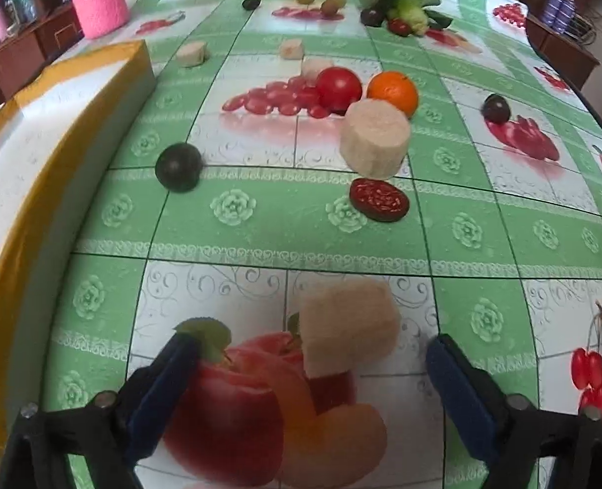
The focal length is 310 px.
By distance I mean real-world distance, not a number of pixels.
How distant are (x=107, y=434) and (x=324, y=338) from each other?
0.07 metres

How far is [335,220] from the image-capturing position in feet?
0.48

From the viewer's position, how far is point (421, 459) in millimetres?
93

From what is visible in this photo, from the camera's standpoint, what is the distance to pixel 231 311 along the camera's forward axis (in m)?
0.12

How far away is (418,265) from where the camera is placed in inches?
5.34

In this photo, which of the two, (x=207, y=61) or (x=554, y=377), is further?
(x=207, y=61)

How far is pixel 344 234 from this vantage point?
0.14 meters

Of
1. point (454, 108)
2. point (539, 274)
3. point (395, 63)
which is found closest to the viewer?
point (539, 274)

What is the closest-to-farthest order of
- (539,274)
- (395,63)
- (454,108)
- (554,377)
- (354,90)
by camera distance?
(554,377), (539,274), (354,90), (454,108), (395,63)

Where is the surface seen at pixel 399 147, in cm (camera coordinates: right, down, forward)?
(4.9, -4.8, 14.1)

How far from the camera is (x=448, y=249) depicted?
0.14m

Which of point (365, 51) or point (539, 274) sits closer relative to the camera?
point (539, 274)

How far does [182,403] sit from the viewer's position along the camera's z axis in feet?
0.33

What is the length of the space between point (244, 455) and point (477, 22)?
2.064 ft

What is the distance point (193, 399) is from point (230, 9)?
0.42 m

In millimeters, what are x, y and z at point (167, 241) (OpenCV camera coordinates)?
(-64, -2, 137)

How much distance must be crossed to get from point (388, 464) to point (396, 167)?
0.14 metres

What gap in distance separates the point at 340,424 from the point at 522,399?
67 mm

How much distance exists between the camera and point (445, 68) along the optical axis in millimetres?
241

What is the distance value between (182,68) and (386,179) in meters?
0.20

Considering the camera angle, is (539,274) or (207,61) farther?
(207,61)

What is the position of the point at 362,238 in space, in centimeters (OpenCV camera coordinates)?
(2.9, -0.3, 14.2)

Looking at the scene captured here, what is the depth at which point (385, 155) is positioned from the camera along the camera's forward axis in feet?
0.47
